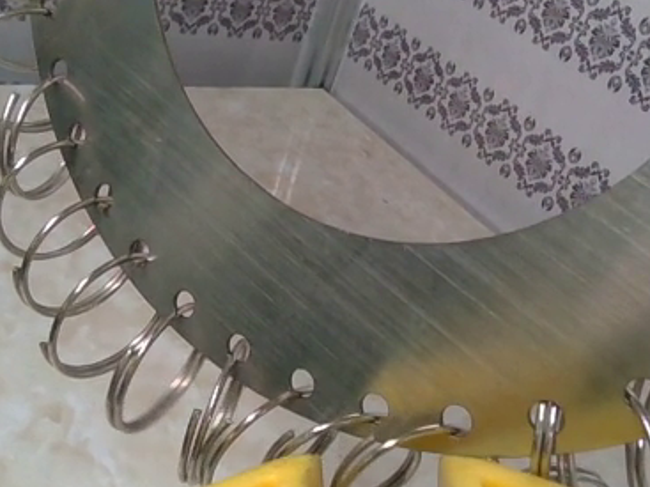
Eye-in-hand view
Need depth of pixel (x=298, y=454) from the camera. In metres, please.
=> 0.090
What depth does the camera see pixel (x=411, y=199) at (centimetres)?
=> 69.0
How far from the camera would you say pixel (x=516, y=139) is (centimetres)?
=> 69.8
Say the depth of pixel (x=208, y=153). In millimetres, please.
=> 103
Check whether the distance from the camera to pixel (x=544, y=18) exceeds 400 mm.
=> yep
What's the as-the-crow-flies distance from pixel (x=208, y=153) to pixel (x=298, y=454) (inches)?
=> 1.7
